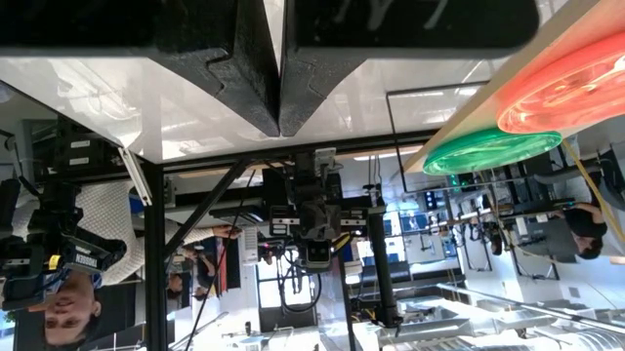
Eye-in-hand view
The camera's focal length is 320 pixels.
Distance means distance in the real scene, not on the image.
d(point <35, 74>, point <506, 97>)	51.9 centimeters.
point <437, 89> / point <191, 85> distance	40.6 centimeters.
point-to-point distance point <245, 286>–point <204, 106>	465.6 centimeters.
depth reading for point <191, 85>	45.1 centimeters.
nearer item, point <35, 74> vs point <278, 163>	Point <35, 74>.
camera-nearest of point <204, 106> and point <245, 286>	Point <204, 106>.
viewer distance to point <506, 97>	25.7 centimeters.
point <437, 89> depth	55.1 centimeters.
